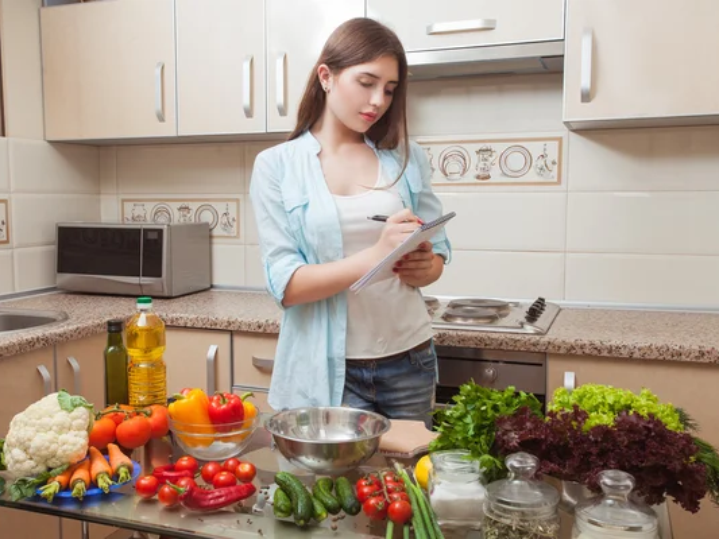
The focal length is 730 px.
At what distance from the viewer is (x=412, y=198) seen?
173cm

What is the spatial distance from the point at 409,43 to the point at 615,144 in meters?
0.75

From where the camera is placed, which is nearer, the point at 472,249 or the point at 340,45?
the point at 340,45

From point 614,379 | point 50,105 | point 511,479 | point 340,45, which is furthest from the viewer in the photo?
point 50,105

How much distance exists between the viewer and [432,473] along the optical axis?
921 millimetres

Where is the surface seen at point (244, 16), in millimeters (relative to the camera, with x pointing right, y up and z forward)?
(-391, 863, 2467)

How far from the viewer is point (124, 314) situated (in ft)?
7.73

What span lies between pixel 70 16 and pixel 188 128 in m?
0.65

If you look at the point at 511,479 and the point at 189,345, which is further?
the point at 189,345

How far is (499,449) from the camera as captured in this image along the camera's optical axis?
0.96 metres

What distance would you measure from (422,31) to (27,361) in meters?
1.50

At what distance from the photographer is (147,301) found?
129cm

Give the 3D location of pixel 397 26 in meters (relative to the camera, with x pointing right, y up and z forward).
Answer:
(0.12, 0.76, 2.26)

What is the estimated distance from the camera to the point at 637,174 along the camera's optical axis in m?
2.36

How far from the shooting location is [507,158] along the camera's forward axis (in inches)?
97.6

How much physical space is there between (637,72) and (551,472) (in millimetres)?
1488

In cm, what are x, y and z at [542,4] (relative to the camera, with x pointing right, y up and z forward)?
(53, 77, 211)

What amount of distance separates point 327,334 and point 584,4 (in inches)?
48.1

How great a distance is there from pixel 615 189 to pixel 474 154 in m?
0.48

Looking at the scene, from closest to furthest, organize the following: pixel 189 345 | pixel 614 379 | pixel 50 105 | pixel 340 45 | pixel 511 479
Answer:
1. pixel 511 479
2. pixel 340 45
3. pixel 614 379
4. pixel 189 345
5. pixel 50 105

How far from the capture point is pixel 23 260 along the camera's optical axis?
2.68 metres

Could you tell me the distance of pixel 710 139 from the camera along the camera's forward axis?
2282 mm
